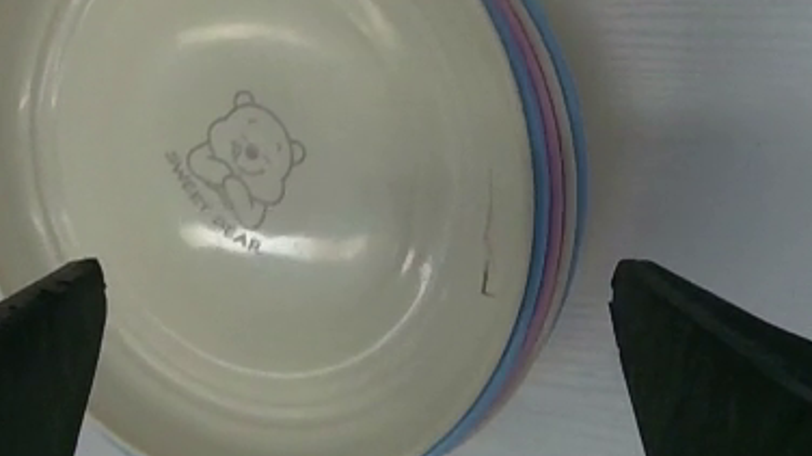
Is the round cream plate @ [279, 336] within a radius of 9.9 in around the gripper fingertips? Answer yes or no.
Yes.
